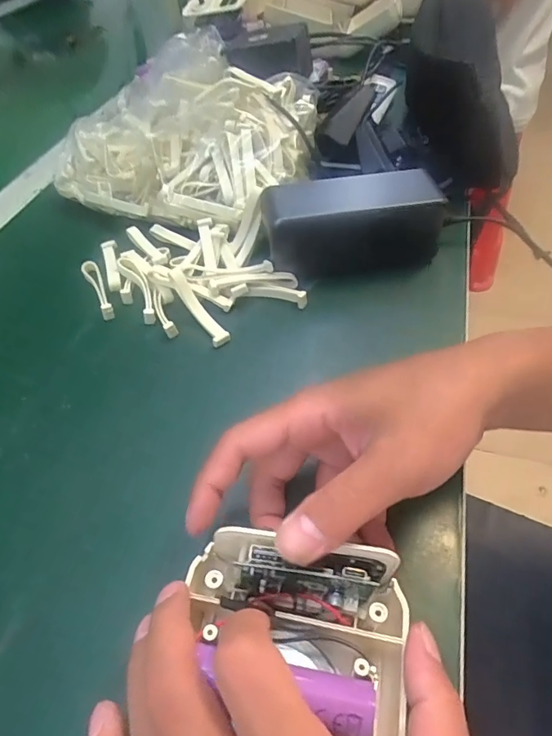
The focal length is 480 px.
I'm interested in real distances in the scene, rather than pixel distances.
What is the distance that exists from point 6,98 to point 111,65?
0.282 meters

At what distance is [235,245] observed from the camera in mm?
386

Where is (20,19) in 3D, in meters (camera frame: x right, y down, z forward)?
(-0.515, -0.702, 0.960)

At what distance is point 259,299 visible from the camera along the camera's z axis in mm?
347

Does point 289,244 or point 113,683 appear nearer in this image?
point 113,683

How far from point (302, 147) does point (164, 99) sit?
5.53 inches

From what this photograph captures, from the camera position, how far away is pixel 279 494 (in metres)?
0.237

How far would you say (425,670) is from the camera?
0.560 feet

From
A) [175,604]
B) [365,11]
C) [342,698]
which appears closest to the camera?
[342,698]

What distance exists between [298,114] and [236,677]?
16.68 inches

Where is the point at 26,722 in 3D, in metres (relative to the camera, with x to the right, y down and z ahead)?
(-0.103, 0.147, 0.198)

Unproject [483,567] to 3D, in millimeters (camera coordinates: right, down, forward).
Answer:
(171, 164, 392)

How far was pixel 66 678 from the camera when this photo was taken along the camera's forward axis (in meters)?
0.211

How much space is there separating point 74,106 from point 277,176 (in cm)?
99.6

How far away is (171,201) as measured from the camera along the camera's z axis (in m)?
0.385

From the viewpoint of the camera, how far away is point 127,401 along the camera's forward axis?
0.298 m

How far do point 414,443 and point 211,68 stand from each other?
0.395 metres

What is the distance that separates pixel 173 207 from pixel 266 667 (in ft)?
1.107

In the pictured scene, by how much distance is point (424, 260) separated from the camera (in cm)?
36.7

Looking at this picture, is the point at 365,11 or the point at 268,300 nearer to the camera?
the point at 268,300

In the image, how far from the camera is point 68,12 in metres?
0.958

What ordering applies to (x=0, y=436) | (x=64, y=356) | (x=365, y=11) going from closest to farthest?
(x=0, y=436)
(x=64, y=356)
(x=365, y=11)

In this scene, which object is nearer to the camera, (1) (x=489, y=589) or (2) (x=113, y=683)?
(2) (x=113, y=683)
